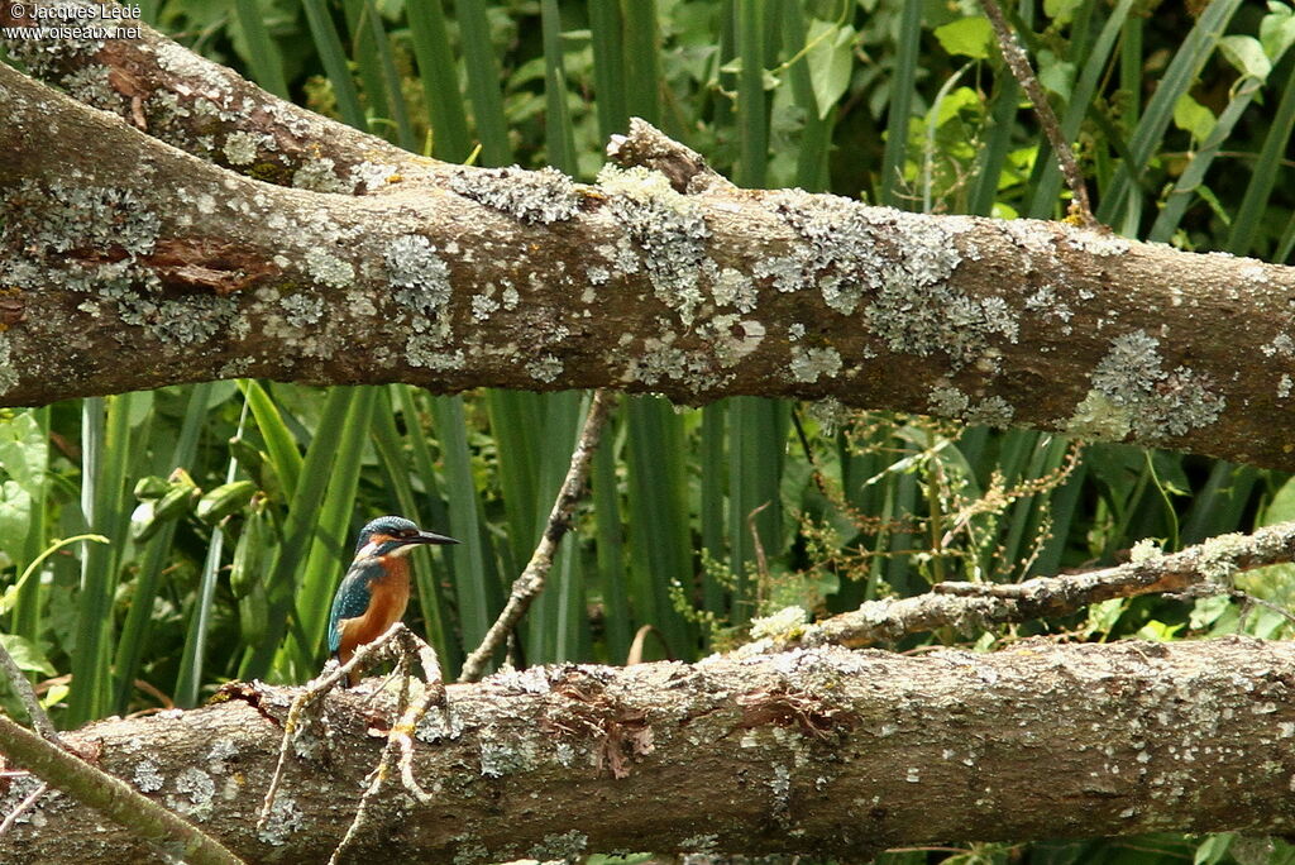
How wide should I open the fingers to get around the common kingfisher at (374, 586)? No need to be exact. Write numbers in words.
six centimetres
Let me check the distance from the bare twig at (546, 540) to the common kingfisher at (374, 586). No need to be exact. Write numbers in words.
thirty-six centimetres
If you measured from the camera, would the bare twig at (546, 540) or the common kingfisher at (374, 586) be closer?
the bare twig
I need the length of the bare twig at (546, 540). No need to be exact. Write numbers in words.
twenty-four centimetres
